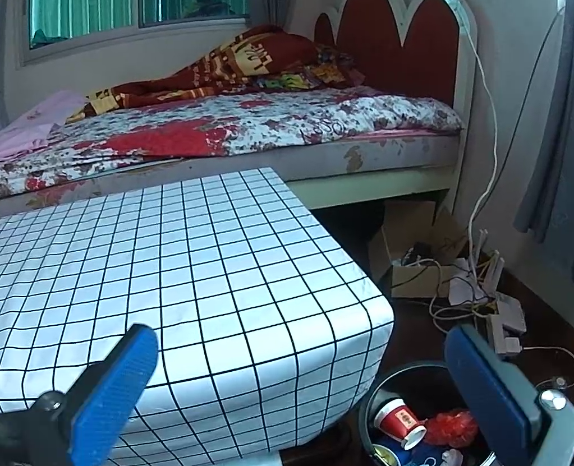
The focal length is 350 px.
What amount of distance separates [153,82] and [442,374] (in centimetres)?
179.7

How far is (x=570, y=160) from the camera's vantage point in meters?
0.565

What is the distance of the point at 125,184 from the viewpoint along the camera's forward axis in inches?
30.60

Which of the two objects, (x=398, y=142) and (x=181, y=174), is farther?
(x=398, y=142)

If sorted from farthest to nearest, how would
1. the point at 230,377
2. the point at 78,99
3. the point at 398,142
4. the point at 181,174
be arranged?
the point at 78,99
the point at 398,142
the point at 181,174
the point at 230,377

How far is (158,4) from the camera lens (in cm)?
181.3

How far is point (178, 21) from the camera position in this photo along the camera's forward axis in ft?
6.120

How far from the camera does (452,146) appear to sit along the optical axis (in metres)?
1.050

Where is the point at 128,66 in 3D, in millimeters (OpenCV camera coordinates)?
(-1024, -1058, 1840)

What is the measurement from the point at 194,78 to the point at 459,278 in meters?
1.564

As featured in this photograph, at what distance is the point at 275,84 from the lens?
1523mm

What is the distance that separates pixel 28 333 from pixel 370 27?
1709 mm

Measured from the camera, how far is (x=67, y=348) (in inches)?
12.94

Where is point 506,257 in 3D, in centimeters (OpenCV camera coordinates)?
(73.9, 8.4, 98.8)

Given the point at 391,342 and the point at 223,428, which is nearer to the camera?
the point at 223,428

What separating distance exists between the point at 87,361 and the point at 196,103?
117.7 centimetres

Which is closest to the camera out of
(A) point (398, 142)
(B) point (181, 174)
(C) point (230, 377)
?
(C) point (230, 377)

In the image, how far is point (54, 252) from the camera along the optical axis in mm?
514

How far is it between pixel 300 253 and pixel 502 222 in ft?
2.824

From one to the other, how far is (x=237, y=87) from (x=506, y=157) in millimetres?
1228

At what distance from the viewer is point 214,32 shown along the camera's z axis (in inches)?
76.15

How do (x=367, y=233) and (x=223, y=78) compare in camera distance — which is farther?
(x=223, y=78)

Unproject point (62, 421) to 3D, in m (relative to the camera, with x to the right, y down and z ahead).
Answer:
(-0.057, 0.047, 0.062)
